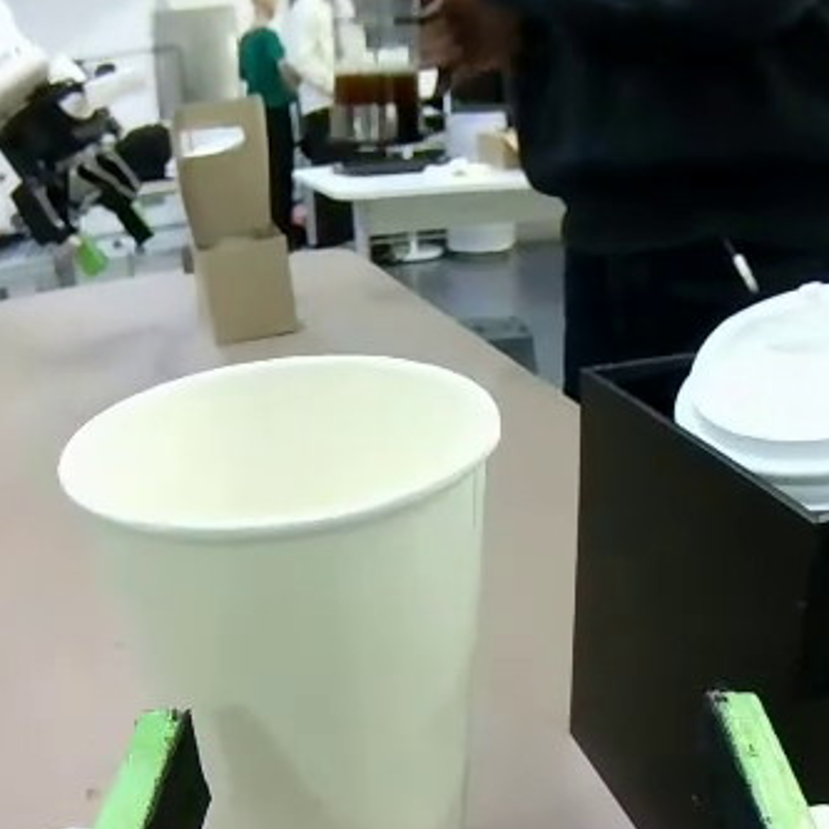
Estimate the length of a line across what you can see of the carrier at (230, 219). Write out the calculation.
True span ≈ 8.0 cm
Endpoints: (190, 227), (269, 213)
Span in pixels = √((269 − 190)² + (227 − 213)²) = 80 px
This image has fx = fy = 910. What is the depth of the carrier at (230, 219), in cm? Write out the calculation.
Depth = focal length × true span / span in pixels = 910 × 8.0 / 80 = 91.0 cm
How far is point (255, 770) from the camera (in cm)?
17.2
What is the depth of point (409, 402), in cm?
20.8
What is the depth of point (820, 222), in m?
0.573
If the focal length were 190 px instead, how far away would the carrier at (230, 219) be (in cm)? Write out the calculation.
Depth = focal length × true span / span in pixels = 190 × 8.0 / 80 = 19.0 cm
